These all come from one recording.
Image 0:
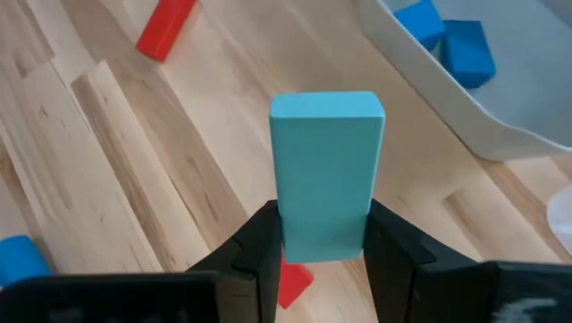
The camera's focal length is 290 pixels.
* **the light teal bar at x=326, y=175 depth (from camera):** 8.4 cm.
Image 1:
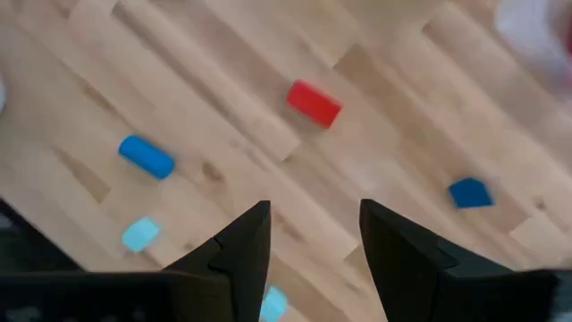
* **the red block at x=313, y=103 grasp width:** 3.3 cm.
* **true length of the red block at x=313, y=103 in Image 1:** 6.3 cm.
